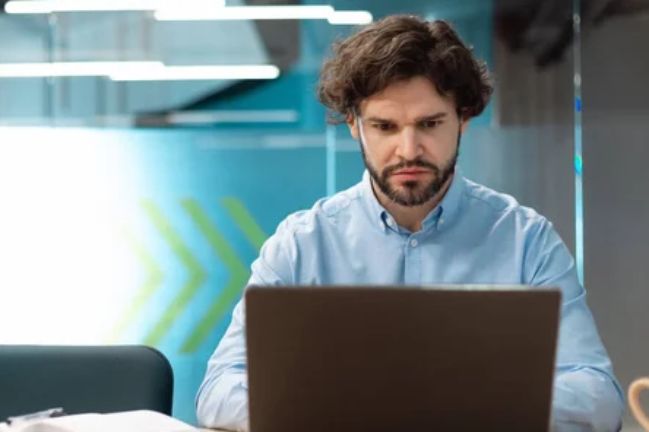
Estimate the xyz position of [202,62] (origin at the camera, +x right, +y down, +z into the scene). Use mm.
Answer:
(-549, -693, 5138)

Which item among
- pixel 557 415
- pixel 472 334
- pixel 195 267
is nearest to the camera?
pixel 472 334

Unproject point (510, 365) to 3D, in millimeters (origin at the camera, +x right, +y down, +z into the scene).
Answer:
(220, 177, 1355)

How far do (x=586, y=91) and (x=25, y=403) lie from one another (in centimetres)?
358

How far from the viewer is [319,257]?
2447mm

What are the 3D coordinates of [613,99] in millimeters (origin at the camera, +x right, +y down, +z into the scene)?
(1285, -517, 5147)

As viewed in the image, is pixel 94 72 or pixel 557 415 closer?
pixel 557 415

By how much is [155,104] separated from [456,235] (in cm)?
292

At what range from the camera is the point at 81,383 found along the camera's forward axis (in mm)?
2155

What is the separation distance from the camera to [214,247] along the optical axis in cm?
504

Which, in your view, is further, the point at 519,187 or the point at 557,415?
the point at 519,187

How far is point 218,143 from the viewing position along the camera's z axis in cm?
510

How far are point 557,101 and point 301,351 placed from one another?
3.99 m

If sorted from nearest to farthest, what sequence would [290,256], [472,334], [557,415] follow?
[472,334], [557,415], [290,256]

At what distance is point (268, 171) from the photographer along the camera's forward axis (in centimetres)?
507

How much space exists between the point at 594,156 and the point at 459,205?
9.22 feet

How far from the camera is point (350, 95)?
96.0 inches

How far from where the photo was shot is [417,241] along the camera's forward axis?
8.01 ft

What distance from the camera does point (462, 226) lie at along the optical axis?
8.03 ft

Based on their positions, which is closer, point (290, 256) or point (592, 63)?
point (290, 256)

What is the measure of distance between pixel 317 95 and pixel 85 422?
1366 mm

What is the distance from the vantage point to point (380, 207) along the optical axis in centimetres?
248

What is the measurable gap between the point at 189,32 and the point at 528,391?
4.03 meters
